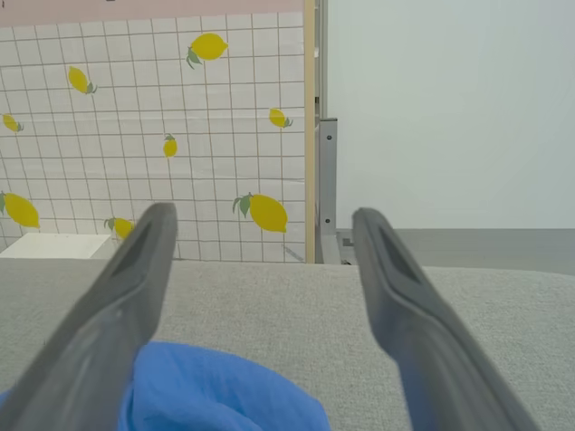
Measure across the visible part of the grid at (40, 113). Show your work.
True size ≈ 47.4 cm
Opposite edges: (38, 26), (44, 231)
Apparent size = √((44 - 38)² + (231 - 26)²) = 205 px
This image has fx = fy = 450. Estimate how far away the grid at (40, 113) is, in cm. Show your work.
Depth = focal length · true size / apparent size = 450 · 47.4 / 205 = 104.0 cm
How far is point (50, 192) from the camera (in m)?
1.04
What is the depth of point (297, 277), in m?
0.46
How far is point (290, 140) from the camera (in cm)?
92.4
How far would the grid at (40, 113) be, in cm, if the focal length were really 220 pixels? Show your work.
Depth = focal length · true size / apparent size = 220 · 47.4 / 205 = 50.9 cm
